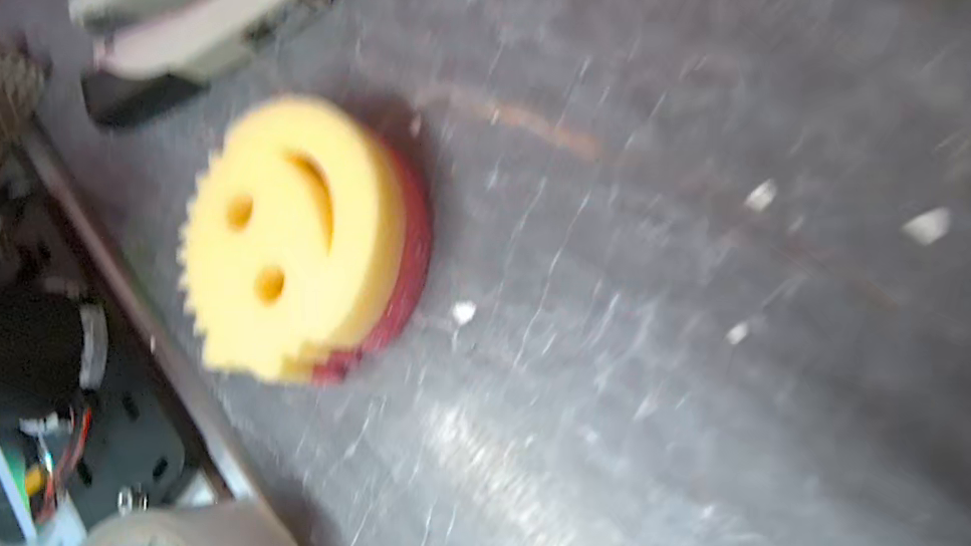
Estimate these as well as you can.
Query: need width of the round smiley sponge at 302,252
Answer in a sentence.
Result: The round smiley sponge at 302,252 measures 10.4 cm across.
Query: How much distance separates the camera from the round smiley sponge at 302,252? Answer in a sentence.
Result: The camera is separated from the round smiley sponge at 302,252 by 25.6 cm.
